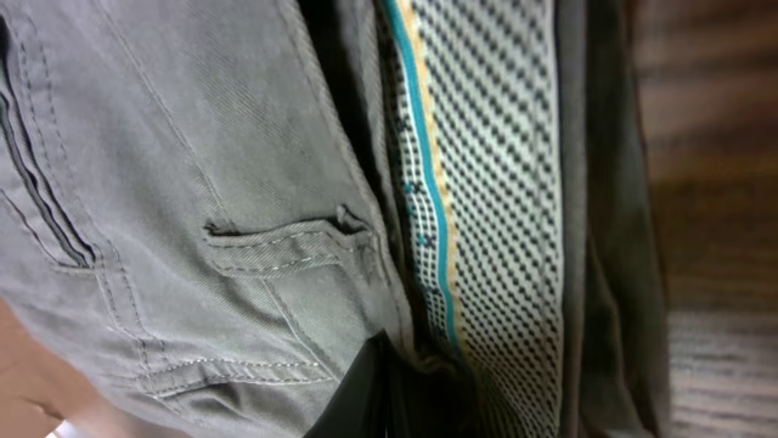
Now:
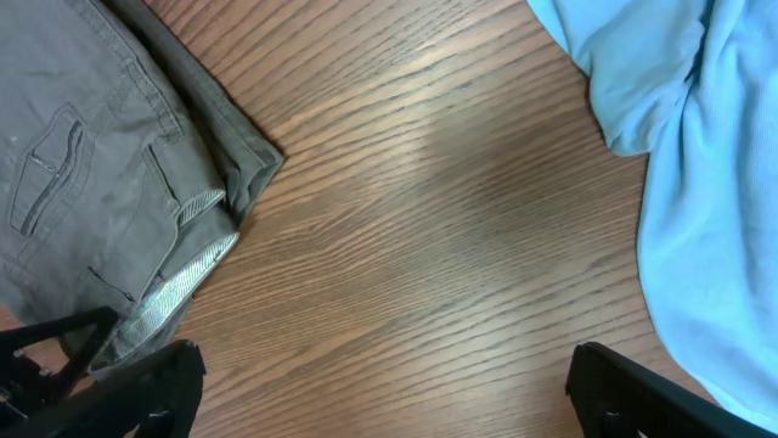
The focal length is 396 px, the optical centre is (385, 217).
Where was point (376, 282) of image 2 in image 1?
out of view
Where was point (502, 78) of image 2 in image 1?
out of view
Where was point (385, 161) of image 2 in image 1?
out of view
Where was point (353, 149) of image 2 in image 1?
out of view
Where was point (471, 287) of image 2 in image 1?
out of view
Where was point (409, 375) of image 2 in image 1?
out of view
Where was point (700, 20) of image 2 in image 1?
out of view
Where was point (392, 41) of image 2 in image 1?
out of view
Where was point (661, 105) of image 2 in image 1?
out of view
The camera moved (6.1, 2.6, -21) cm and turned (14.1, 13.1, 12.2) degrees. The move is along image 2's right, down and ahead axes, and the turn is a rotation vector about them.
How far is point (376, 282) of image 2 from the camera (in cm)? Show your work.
Match in image 1: out of view, so can't triangulate
Depth by eye ≈ 29.3 cm
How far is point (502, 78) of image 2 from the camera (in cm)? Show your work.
Match in image 1: out of view, so can't triangulate
Depth by eye ≈ 23.0 cm
